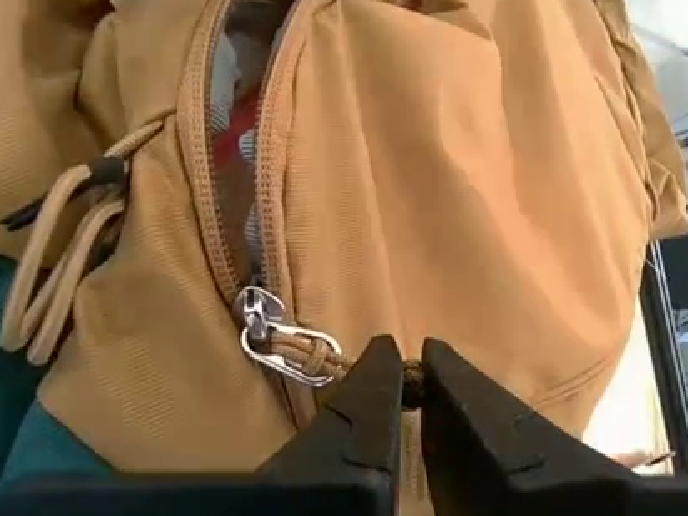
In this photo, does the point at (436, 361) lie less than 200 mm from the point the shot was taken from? Yes
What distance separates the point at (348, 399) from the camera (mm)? Approximately 76 mm.
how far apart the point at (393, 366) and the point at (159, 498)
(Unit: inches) 2.3 in or so.
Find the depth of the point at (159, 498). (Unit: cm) The point at (159, 498) sits about 3.4 cm away.
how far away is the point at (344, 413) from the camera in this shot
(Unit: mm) The point at (344, 413) sits about 72 mm away.
